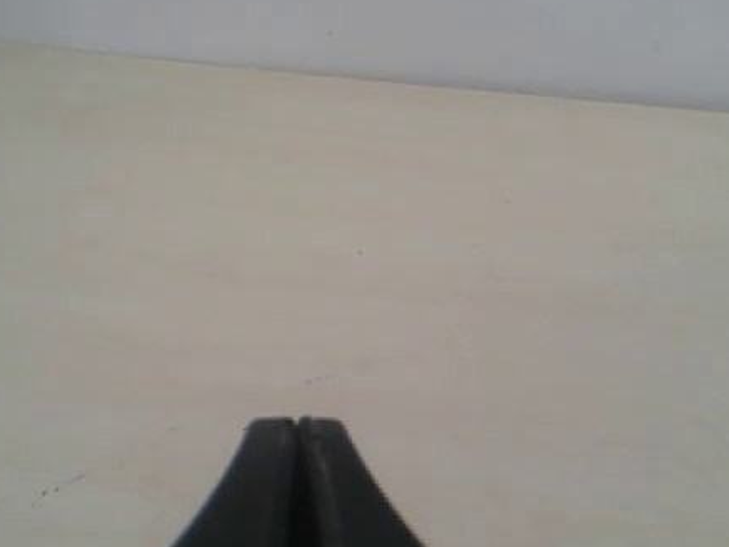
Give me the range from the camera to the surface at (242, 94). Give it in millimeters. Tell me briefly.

Depth: 626 mm.

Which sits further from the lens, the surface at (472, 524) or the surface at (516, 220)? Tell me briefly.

The surface at (516, 220) is farther.

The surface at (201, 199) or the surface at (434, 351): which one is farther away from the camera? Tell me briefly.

The surface at (201, 199) is more distant.

